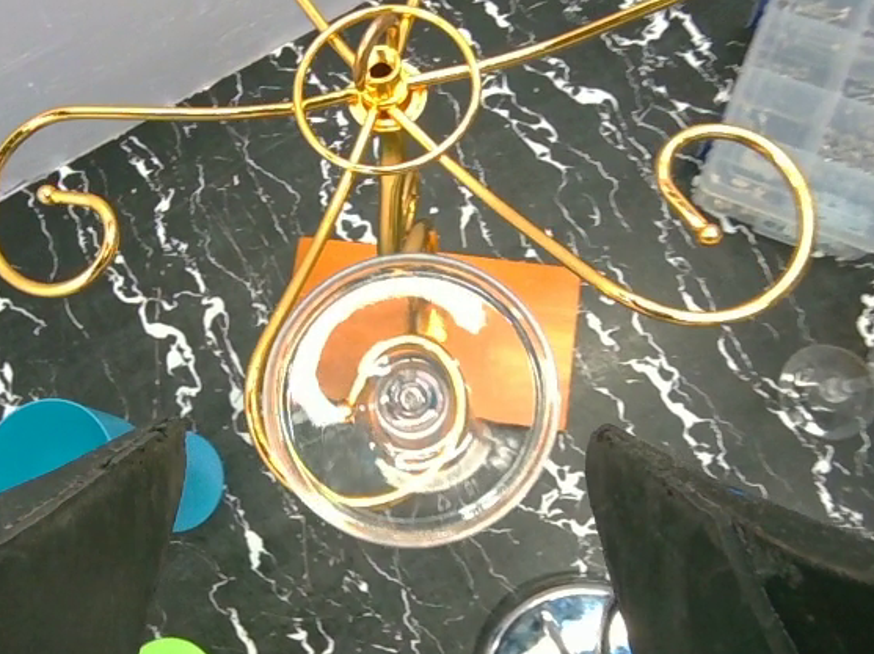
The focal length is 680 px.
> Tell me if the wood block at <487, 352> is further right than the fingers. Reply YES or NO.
YES
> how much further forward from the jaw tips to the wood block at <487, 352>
2.3 centimeters
